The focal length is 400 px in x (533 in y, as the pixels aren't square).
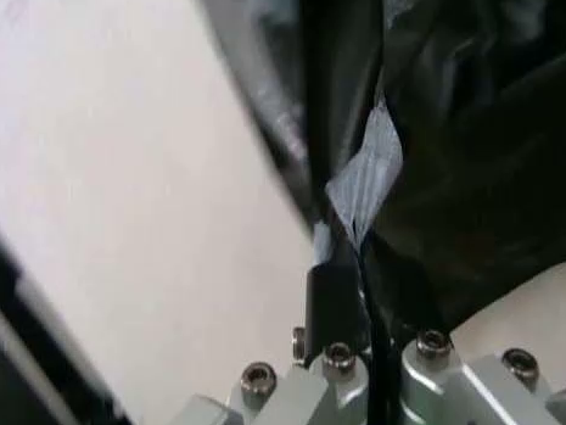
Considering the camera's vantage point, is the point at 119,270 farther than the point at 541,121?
Yes

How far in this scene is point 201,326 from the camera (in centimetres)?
60.7

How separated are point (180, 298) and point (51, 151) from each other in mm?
241

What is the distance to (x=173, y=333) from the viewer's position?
0.642m

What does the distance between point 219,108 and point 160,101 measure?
82 millimetres

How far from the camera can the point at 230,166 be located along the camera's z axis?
0.481m

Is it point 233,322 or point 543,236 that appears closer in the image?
point 543,236

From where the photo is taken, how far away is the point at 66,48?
518mm

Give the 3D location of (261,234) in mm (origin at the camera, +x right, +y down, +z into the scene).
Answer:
(-27, 21, 499)

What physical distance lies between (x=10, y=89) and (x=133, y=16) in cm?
24.6

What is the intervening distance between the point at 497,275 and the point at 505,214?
0.049 m

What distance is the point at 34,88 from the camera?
0.567 m

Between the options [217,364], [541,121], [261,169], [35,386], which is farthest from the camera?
[35,386]

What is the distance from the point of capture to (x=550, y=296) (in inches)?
14.74

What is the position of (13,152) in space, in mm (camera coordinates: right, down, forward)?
(-404, -66, 633)

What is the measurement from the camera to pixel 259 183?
0.472m

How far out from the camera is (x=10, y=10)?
1.746ft
